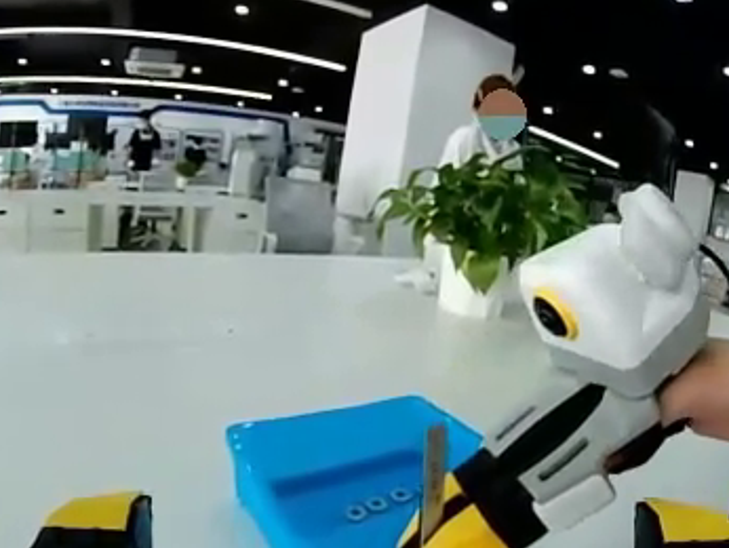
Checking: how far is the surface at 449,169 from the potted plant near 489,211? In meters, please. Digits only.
0.13
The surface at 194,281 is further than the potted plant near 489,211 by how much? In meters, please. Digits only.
0.12
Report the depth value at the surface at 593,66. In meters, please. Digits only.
3.27
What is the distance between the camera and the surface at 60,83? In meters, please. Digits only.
3.99
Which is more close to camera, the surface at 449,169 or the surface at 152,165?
surface at 449,169
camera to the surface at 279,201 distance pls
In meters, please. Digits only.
2.72
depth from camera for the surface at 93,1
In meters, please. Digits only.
3.01
